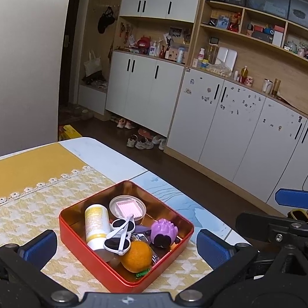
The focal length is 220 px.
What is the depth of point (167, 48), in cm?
214.4
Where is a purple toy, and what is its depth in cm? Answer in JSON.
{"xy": [163, 231], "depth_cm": 38.0}
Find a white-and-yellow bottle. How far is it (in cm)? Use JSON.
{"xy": [94, 223], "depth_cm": 37.3}
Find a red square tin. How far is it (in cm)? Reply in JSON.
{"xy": [83, 256], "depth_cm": 33.7}
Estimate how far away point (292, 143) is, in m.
1.414
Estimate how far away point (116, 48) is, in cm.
231.9
